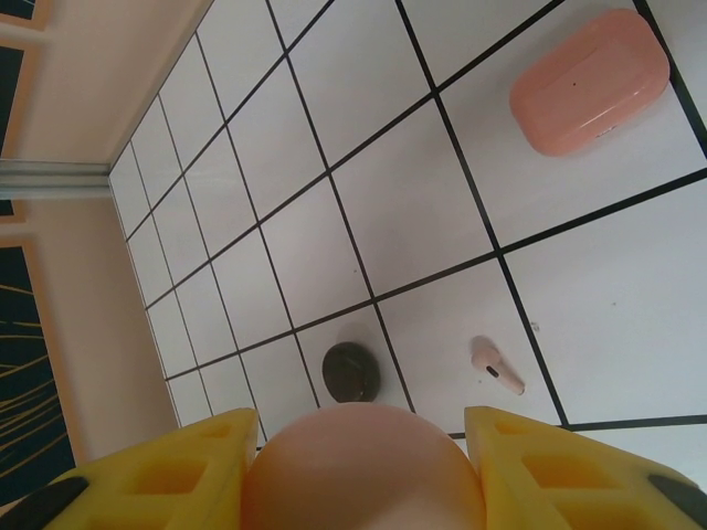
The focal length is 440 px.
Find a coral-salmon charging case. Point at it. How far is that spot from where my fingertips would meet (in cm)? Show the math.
Where the fingertips would meet: at (362, 430), depth ~ 9.3 cm
Coral-salmon charging case: at (608, 72), depth ~ 17.8 cm
Ahead = object depth - fingertip depth = 17.8 - 9.3 = 8.5 cm
Right of the fingertips ~ 10.3 cm
Down from the fingertips ~ -11.6 cm
Straight-line distance = sqrt(ahead**2 + right**2 + down**2) = sqrt(8.5**2 + 10.3**2 + (-11.6)**2) = 17.7 cm
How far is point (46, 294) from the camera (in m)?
0.582
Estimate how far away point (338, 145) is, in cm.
31.1
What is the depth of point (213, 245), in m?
0.448
